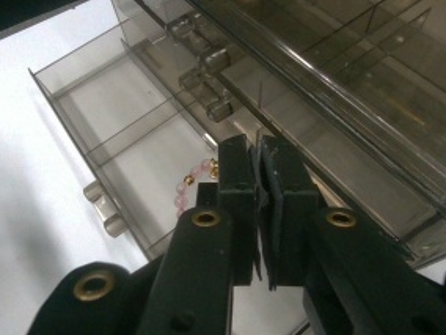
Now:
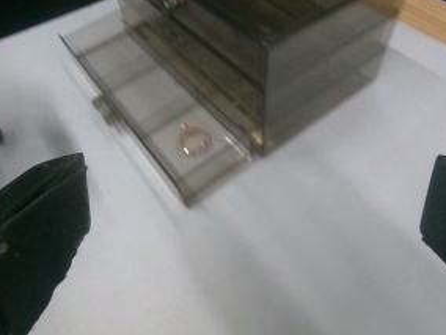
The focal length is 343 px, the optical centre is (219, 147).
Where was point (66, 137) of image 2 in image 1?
[50, 242]
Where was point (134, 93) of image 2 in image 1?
[145, 163]
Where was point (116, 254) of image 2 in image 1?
out of view
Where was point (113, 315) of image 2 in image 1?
out of view
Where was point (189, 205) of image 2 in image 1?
out of view
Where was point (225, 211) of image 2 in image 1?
out of view
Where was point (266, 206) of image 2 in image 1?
out of view
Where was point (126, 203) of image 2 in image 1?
out of view
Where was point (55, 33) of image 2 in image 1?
[26, 53]
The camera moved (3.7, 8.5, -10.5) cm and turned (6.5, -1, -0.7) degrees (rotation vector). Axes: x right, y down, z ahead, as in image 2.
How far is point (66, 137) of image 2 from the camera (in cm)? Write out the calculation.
Same point in image 1: (50, 242)
Lens distortion: small
Without the rotation = (50, 242) rotated by (-6.5, 1, 0.7) degrees = (50, 282)
Parallax in y = 282 - 137 = 145 px
Pixels from centre = 282 - 147 = 135 px
Depth = (focal length · move down - pixels from centre · move ahead) / parallax = (343 · 8.5 - 135 · (-10.5)) / 145 = (2915.5 - (-1417.5)) / 145 = 4333 / 145 = 29.9 cm
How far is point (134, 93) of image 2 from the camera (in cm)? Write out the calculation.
Same point in image 1: (145, 163)
Lens distortion: small
Without the rotation = (145, 163) rotated by (-6.5, 1, 0.7) degrees = (150, 201)
Parallax in y = 201 - 93 = 108 px
Pixels from centre = 201 - 147 = 54 px
Depth = (focal length · move down - pixels from centre · move ahead) / parallax = (343 · 8.5 - 54 · (-10.5)) / 108 = (2915.5 - (-567)) / 108 = 3482.5 / 108 = 32.2 cm
